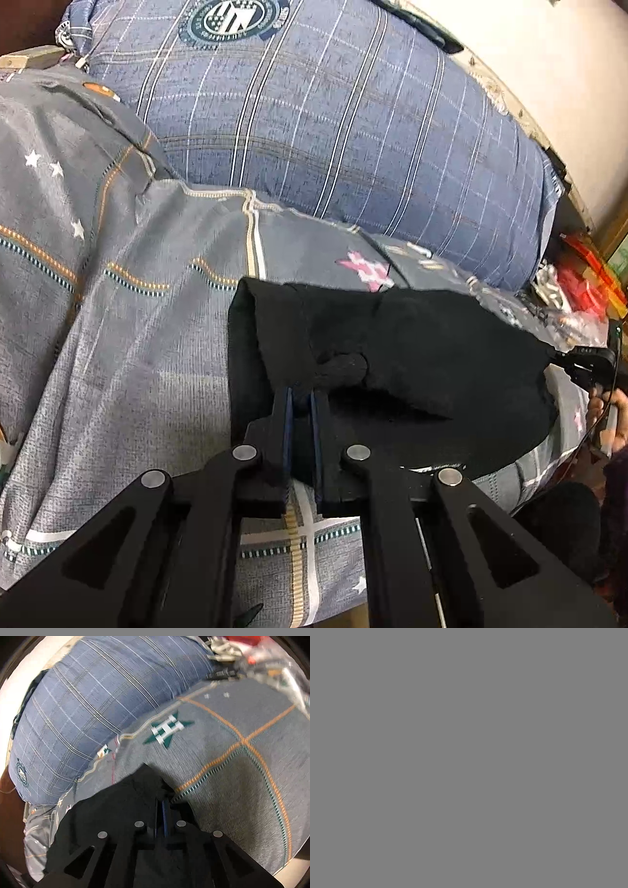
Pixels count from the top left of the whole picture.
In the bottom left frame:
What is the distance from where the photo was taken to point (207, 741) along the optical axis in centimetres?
16.5

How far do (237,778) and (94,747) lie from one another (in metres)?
0.43

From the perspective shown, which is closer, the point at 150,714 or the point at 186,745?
the point at 186,745

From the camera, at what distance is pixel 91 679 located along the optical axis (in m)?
0.26

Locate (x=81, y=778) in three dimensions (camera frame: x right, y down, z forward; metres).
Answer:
(-0.270, 0.031, 0.357)

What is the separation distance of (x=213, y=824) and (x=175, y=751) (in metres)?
0.12

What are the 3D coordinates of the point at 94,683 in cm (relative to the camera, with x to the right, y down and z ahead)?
(-20.8, -27.9, 27.1)

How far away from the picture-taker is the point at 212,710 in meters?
0.19

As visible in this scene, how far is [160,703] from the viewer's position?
367 millimetres

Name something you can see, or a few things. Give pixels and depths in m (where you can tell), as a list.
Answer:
- black pants [116,806]
- pillow [87,704]: 0.299 m
- bedspread [232,771]: 0.129 m

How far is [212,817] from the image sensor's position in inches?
4.67

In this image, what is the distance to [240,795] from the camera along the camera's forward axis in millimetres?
112

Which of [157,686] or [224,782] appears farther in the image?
[157,686]

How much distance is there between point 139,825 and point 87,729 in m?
0.39

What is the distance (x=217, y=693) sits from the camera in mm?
211

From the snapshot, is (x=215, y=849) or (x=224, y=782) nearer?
(x=215, y=849)

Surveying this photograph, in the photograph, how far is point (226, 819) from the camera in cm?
10.9

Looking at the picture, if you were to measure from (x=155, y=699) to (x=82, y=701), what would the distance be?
0.823 feet
